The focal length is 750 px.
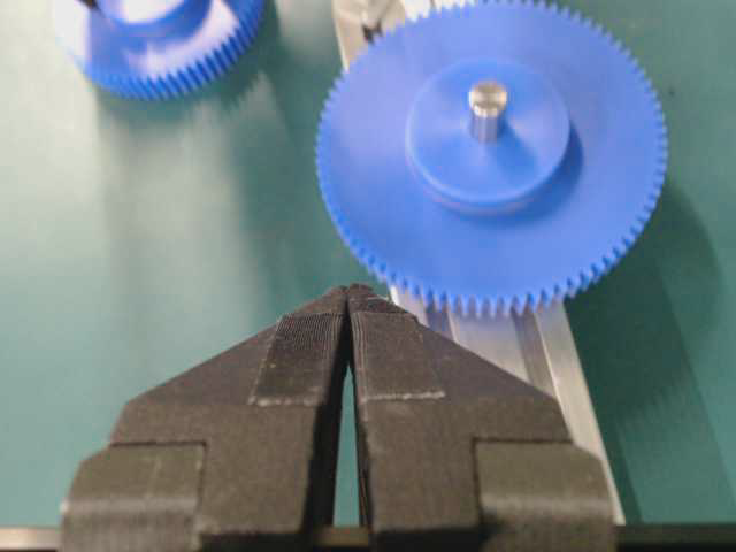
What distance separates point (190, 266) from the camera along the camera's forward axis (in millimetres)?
317

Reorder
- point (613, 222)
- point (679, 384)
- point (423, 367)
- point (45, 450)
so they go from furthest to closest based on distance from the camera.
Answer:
point (45, 450) > point (679, 384) > point (613, 222) > point (423, 367)

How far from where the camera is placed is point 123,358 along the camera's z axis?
30.8 cm

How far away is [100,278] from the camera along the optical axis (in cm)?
32.2

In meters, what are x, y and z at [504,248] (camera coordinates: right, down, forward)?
(0.046, -0.012, 0.246)

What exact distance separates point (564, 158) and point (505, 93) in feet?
0.119

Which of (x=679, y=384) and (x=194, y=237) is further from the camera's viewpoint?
(x=194, y=237)

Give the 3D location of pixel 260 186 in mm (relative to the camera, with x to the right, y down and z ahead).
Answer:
(-45, -43, 324)

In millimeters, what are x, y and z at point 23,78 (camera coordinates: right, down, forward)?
(-165, -101, 362)

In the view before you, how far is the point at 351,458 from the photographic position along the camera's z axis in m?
0.277

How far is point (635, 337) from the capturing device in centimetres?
28.1

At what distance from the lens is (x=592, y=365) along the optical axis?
0.919ft

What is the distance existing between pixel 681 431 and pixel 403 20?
0.635 ft

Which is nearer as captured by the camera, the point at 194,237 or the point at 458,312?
the point at 458,312

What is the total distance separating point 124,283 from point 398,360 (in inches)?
9.25

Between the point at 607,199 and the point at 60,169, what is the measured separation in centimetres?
24.1

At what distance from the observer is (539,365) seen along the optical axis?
10.26 inches

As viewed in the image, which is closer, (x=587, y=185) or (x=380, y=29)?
(x=587, y=185)

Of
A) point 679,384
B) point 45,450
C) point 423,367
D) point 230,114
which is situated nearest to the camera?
point 423,367

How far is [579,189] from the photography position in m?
0.249

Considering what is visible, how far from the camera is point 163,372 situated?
30.4 centimetres

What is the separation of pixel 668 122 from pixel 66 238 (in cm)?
26.2

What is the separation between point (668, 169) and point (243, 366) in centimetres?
24.5
